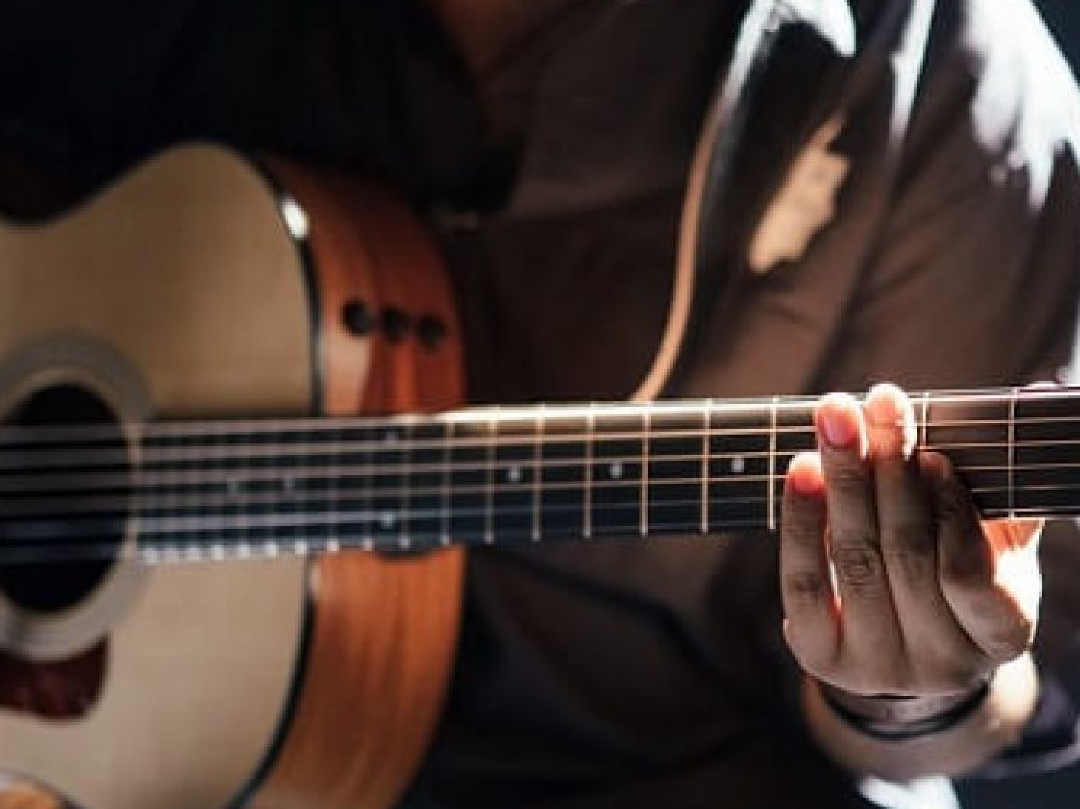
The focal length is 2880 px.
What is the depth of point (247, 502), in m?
1.36
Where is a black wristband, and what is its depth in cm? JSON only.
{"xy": [912, 725], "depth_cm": 131.9}
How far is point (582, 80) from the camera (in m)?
1.40
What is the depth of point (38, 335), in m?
1.46
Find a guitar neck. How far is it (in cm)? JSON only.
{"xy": [570, 472], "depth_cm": 125.9}
